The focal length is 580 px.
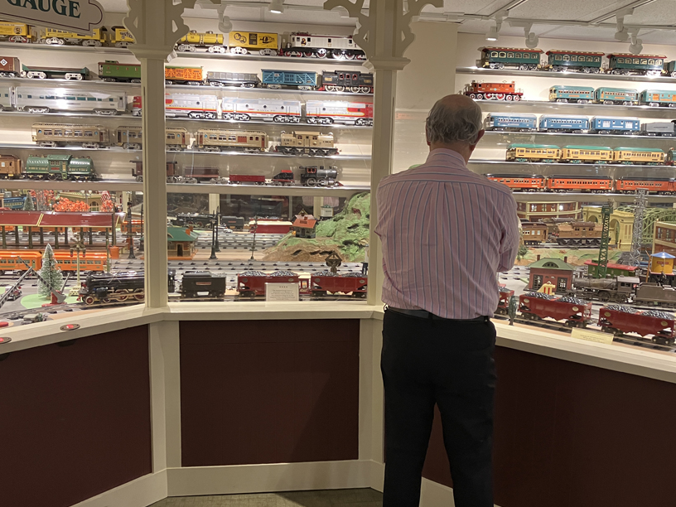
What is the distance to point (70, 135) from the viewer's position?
4.28 metres

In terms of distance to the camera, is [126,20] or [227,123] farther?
[227,123]

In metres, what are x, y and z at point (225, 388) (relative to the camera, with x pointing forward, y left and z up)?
(2.80, 0.54, -0.66)

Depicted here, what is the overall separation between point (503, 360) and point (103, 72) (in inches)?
162

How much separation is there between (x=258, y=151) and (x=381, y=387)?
2422 millimetres

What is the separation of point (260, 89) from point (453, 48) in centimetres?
198

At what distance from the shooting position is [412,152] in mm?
5034

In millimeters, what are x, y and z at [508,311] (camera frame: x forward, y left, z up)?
(2631, -789, -267)

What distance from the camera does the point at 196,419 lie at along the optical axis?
280 centimetres

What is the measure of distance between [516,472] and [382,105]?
5.84 feet

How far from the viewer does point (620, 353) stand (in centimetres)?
219

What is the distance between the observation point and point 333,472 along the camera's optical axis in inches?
114

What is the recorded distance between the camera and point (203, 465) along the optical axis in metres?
2.82

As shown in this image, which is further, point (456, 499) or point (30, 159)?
point (30, 159)

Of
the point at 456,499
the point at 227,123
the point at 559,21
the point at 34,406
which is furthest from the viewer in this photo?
the point at 559,21

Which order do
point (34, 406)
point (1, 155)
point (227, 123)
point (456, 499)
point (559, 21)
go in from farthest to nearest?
point (559, 21) > point (227, 123) > point (1, 155) > point (34, 406) > point (456, 499)

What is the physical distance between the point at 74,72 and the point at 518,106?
4.10m

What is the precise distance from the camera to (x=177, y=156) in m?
2.94

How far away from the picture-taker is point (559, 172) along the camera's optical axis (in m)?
4.19

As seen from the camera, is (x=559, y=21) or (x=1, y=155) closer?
(x=1, y=155)

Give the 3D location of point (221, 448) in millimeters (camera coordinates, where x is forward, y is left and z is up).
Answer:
(2823, 566, -953)

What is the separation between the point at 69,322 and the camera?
248cm

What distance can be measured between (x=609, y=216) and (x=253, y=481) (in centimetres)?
216
